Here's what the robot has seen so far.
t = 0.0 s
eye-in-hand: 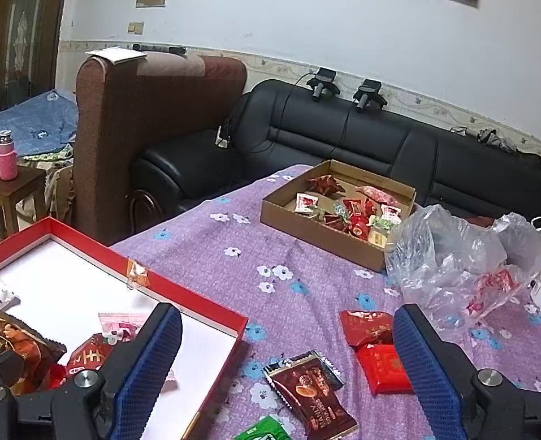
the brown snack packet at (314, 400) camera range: 0.8 feet
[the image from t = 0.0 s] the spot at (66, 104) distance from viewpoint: 6.8 feet
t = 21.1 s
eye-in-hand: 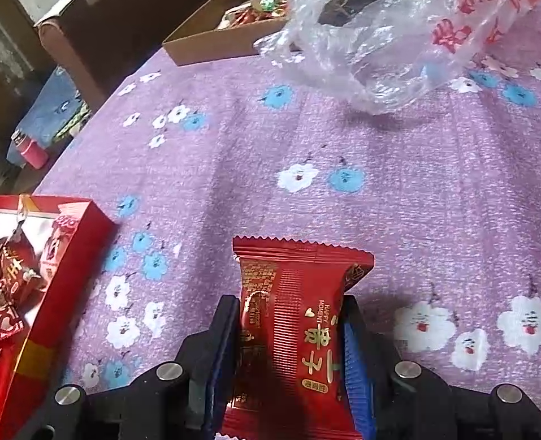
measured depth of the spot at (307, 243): 0.4 feet
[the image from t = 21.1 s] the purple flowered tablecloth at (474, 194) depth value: 0.5 feet
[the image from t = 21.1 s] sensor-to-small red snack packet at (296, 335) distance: 0.3 feet
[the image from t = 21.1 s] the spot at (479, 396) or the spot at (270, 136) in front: The spot at (479, 396)
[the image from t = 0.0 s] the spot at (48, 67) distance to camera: 8.2 feet
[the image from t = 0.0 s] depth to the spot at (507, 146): 4.5 feet
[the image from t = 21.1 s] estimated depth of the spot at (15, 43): 7.1 feet
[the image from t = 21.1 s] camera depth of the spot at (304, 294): 0.4 feet
